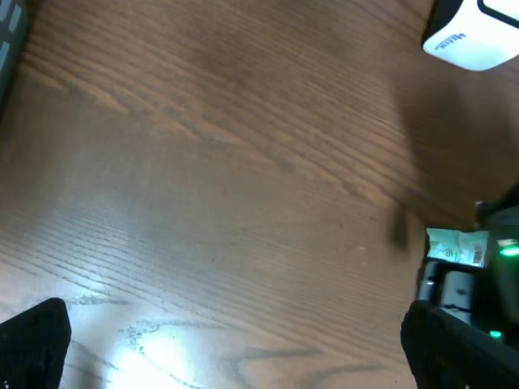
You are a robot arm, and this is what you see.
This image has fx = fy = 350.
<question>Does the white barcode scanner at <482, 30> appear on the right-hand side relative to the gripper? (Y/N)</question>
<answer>Y</answer>
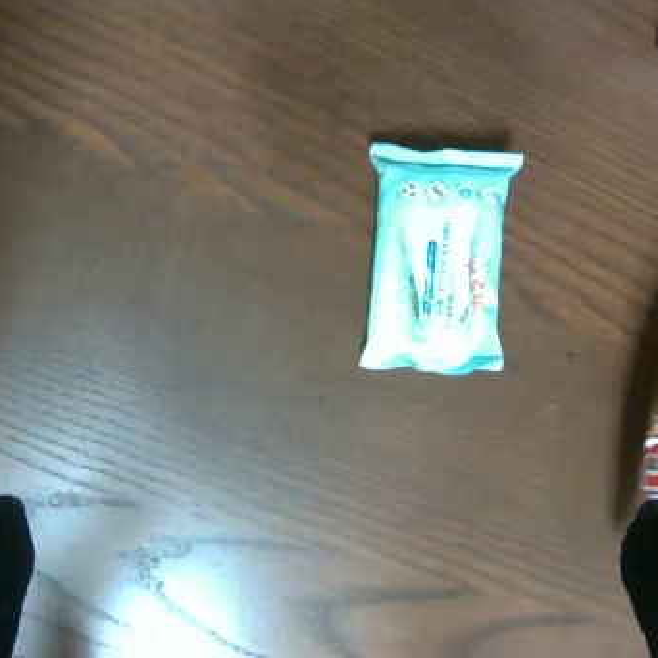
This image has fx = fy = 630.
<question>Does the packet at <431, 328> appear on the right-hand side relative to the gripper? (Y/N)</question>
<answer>Y</answer>
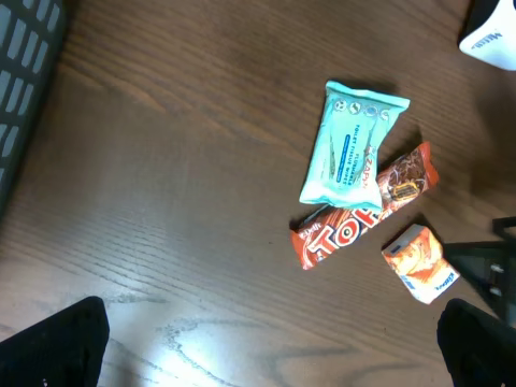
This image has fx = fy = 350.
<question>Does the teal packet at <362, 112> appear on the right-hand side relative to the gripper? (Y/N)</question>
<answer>Y</answer>
